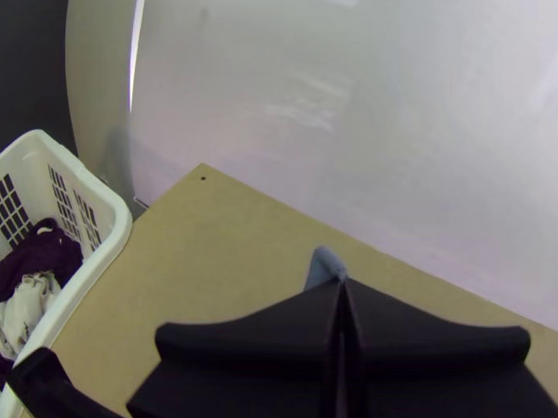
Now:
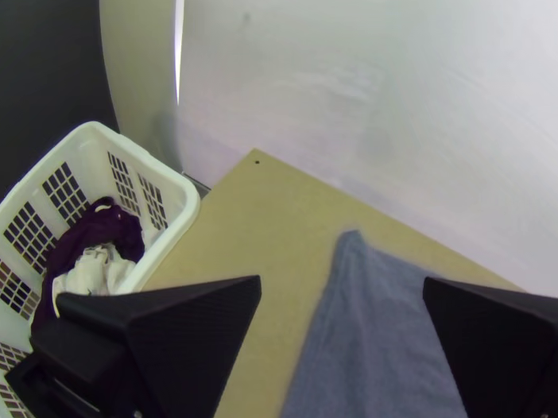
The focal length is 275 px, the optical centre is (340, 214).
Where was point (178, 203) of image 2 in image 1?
[109, 226]
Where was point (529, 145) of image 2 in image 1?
[522, 152]
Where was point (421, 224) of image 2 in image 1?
[398, 251]
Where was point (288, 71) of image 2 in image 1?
[246, 75]
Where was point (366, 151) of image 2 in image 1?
[334, 167]
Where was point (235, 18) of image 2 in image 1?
[193, 17]
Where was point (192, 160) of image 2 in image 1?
[144, 185]
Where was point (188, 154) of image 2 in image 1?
[141, 178]
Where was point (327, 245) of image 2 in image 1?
[288, 281]
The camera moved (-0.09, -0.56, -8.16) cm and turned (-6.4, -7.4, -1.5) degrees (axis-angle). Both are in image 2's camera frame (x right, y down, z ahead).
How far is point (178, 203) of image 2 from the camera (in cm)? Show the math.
In image 1: (109, 226)
Lens distortion: too large to triangulate
Depth ~ 36.4 cm
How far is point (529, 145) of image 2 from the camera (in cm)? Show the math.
In image 1: (522, 152)
Lens distortion: too large to triangulate
Depth ~ 36.8 cm
